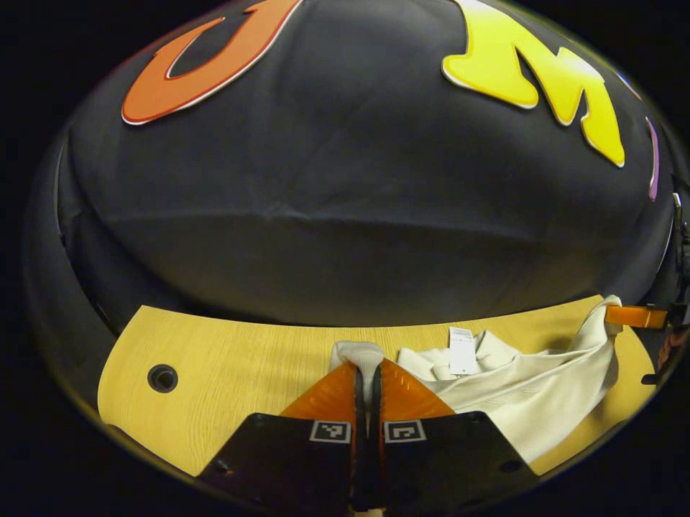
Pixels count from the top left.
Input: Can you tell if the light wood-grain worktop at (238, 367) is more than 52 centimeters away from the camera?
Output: no
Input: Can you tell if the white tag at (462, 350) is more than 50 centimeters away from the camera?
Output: no
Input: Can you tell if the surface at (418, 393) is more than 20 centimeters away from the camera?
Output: no
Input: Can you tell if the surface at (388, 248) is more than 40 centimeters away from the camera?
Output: no
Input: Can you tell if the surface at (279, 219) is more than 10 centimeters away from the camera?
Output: yes
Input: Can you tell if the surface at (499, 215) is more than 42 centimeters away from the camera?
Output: no
